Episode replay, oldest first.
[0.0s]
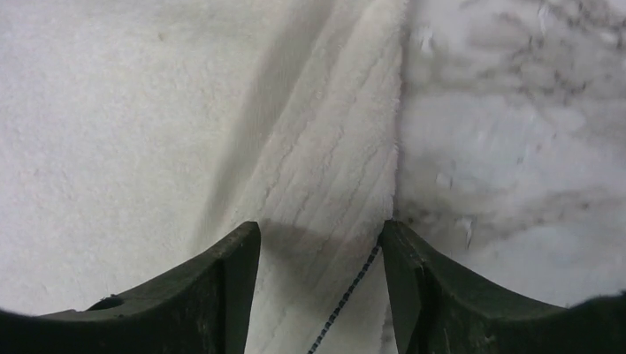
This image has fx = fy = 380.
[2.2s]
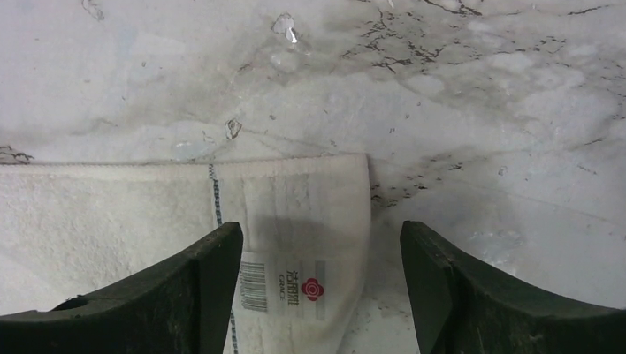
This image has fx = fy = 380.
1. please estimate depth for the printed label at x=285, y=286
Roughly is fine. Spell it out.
Seventeen centimetres
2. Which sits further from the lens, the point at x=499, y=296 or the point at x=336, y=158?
The point at x=336, y=158
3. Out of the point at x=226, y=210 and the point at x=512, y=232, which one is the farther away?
The point at x=226, y=210
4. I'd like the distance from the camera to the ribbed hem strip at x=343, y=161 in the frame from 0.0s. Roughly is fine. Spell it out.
Fifteen centimetres
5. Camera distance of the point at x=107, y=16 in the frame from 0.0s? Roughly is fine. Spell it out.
Seventeen centimetres
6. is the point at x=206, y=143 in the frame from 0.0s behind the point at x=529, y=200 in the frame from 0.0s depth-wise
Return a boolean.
True
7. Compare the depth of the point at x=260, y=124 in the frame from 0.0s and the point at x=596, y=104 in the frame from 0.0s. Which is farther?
The point at x=260, y=124 in the frame from 0.0s
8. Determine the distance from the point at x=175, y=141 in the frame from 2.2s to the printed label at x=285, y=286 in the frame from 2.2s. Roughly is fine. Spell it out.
Eight centimetres
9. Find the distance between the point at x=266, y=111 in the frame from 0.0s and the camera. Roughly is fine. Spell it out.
Sixteen centimetres
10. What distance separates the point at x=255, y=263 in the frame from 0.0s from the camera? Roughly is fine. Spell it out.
Fourteen centimetres
